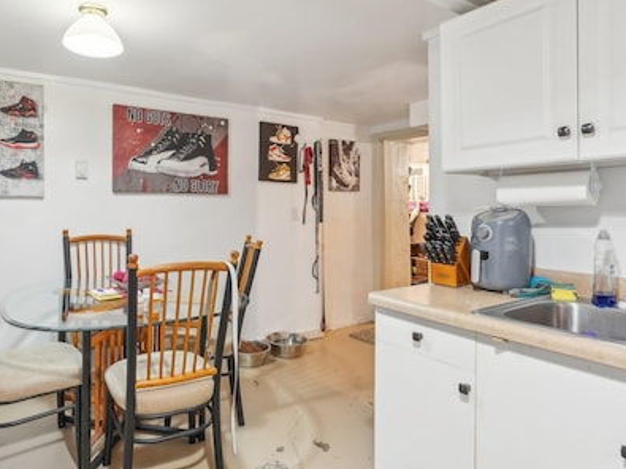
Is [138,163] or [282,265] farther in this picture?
[282,265]

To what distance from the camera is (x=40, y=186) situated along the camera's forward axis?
101 inches

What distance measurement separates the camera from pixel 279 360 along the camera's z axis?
355cm

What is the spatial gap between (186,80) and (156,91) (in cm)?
39

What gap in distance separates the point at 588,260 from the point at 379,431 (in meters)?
1.05

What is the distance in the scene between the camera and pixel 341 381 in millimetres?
3214

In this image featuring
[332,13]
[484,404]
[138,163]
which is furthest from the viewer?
[138,163]

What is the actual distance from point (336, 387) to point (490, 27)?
2.40 meters

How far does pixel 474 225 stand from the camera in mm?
1941

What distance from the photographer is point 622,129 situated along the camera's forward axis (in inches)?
58.0

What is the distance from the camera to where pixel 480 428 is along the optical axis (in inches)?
56.1

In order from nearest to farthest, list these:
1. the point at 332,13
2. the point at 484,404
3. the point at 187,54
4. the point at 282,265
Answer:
the point at 484,404, the point at 332,13, the point at 187,54, the point at 282,265

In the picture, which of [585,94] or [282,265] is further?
[282,265]

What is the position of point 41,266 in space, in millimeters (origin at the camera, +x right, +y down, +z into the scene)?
(-1870, 227, 2619)

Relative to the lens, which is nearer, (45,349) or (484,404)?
(484,404)

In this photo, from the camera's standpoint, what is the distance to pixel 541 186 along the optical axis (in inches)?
69.5

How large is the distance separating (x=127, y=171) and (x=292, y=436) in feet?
6.92

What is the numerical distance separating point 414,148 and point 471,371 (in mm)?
5733

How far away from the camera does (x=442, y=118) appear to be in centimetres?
191

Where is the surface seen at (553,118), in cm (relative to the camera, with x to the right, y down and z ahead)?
(83, -42, 161)

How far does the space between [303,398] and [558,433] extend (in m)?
1.85

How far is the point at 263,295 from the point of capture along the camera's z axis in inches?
151

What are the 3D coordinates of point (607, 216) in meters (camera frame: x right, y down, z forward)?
(1.09, -0.08, 1.79)
